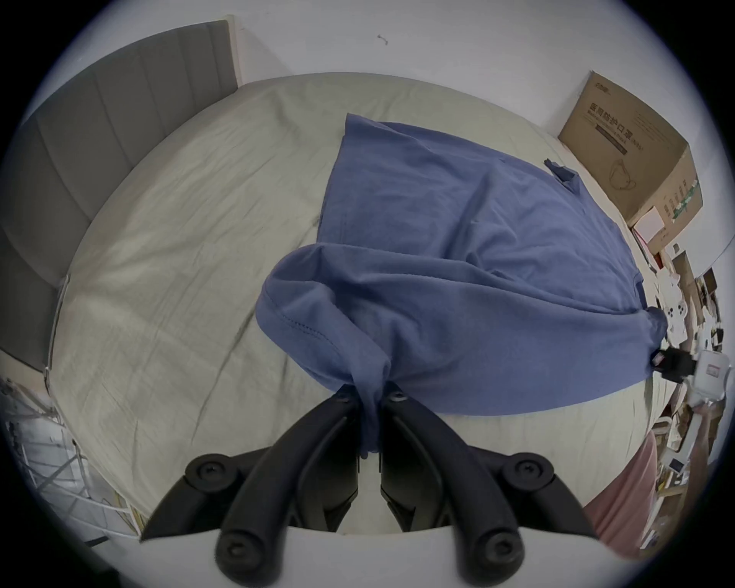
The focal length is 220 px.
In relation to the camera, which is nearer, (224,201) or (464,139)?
(224,201)

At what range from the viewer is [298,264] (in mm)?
138

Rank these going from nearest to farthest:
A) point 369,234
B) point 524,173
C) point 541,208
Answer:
point 369,234 < point 541,208 < point 524,173

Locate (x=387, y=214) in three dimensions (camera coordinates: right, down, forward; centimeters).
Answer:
(1.7, -6.9, 17.8)

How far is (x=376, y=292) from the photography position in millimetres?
140

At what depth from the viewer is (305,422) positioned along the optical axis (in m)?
0.070

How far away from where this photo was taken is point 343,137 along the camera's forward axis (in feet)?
0.763

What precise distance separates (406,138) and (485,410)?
0.961 ft

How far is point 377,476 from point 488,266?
176 millimetres

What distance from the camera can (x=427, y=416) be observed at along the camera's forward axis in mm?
72

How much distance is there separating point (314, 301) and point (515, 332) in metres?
0.141

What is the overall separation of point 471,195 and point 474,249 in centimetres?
8.4

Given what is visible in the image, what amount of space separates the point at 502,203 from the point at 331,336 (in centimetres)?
22.9

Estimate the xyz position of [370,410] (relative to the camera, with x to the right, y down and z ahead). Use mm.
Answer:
(1, 52, 89)

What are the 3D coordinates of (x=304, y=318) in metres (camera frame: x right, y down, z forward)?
(-0.035, 0.013, 0.119)

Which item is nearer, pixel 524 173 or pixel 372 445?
pixel 372 445

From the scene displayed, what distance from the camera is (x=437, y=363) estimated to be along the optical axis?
0.128 meters

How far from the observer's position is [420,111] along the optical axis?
0.329m

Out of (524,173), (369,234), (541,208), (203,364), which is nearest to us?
(203,364)

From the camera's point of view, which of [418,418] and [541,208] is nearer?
[418,418]

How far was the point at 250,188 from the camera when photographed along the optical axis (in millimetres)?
184

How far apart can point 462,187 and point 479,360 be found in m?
0.184

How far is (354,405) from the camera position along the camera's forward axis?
0.084m
